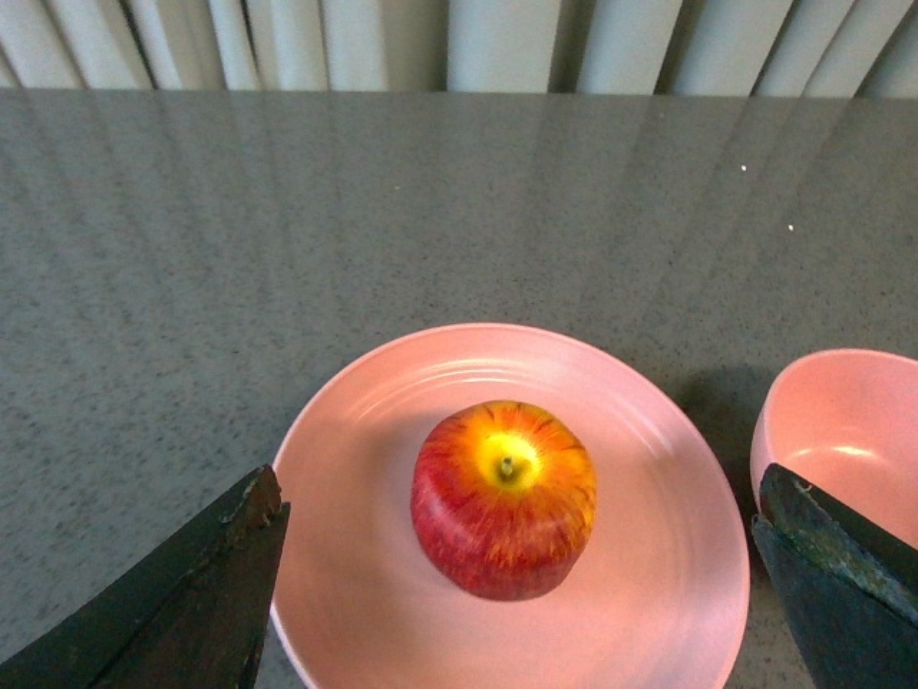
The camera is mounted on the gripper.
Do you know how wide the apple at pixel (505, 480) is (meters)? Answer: about 0.064 meters
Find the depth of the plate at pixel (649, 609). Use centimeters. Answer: about 22.9 centimeters
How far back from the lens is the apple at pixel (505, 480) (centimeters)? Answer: about 19.3 centimeters
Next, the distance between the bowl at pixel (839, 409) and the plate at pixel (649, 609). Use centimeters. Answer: about 14.3 centimeters
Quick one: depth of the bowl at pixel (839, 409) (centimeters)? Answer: about 27.8 centimeters
